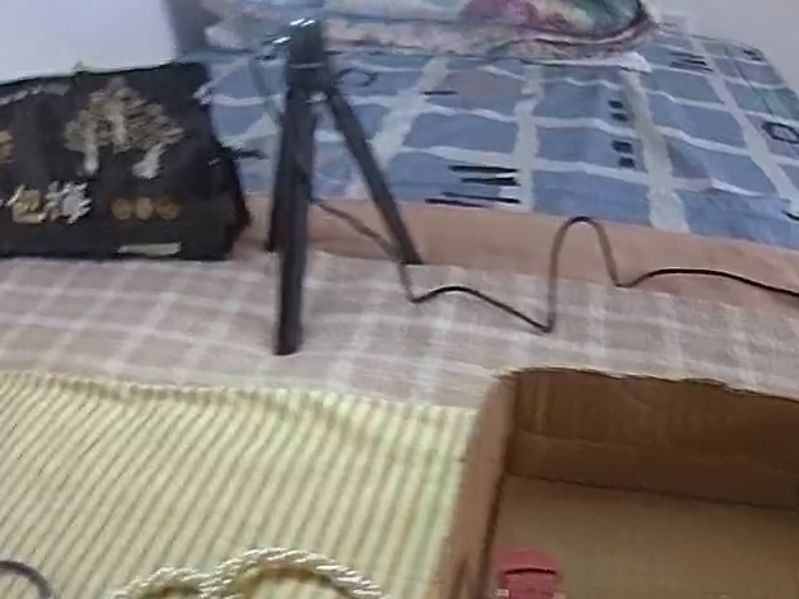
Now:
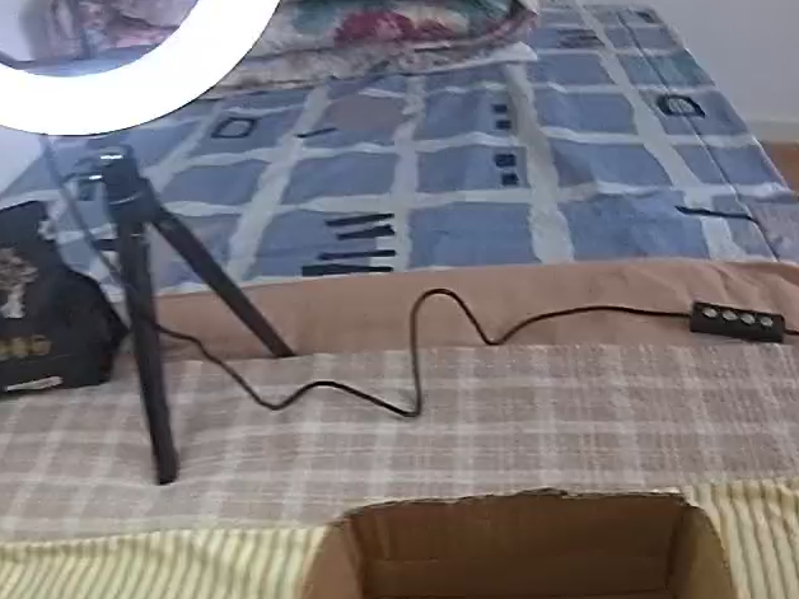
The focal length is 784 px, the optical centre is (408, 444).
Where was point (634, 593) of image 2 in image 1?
[766, 507]
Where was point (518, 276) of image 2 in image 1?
[642, 235]
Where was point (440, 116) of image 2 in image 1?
[559, 100]
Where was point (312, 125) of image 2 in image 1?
[433, 86]
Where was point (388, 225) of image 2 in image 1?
[512, 178]
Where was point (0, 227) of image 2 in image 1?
[154, 83]
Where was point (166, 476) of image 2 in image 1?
[288, 346]
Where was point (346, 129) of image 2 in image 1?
[467, 95]
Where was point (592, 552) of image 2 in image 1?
[734, 456]
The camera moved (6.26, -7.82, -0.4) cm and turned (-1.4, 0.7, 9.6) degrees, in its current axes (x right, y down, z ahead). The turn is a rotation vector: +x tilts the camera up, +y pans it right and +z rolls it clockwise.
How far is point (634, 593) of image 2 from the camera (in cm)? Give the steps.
In image 1: (766, 507)
Lens distortion: too large to triangulate
Estimated depth ≈ 36.0 cm
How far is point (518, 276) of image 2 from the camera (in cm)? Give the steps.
In image 1: (642, 235)
Lens distortion: too large to triangulate
Estimated depth ≈ 58.7 cm
